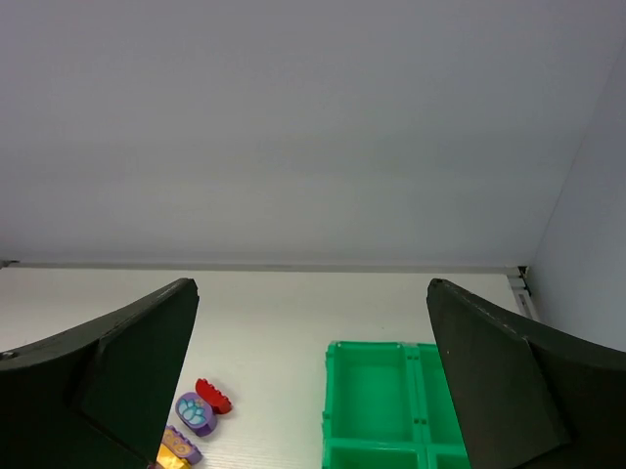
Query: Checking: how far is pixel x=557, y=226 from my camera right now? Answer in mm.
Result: Roughly 657mm from the viewpoint.
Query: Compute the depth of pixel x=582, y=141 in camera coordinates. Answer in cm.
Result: 57.9cm from the camera.
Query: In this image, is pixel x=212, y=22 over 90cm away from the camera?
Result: no
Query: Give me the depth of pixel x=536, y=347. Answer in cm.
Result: 7.8cm, roughly.
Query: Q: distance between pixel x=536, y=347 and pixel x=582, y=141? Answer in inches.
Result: Somewhere around 25.3in.
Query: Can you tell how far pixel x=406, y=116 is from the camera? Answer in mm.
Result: 582mm from the camera.
